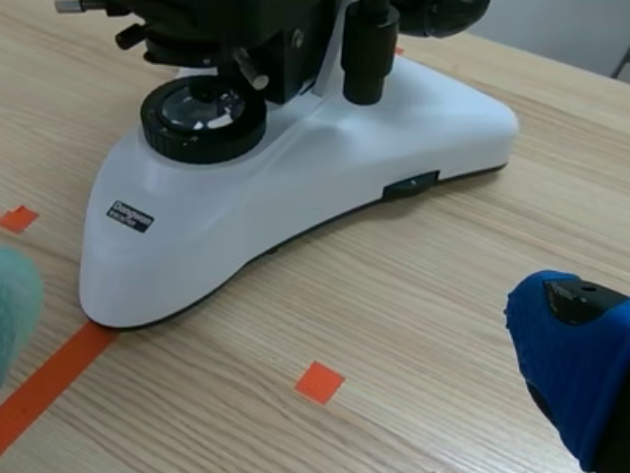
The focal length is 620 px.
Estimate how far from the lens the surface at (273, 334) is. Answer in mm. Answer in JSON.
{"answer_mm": 336}

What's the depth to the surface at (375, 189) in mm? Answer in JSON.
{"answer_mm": 385}

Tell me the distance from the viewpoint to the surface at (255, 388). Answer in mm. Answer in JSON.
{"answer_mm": 312}

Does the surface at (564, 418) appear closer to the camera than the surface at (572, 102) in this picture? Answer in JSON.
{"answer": true}

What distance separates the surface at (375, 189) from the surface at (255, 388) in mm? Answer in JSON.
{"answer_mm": 146}

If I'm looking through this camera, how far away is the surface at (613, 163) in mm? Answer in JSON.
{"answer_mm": 461}

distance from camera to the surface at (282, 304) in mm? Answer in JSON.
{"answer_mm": 351}

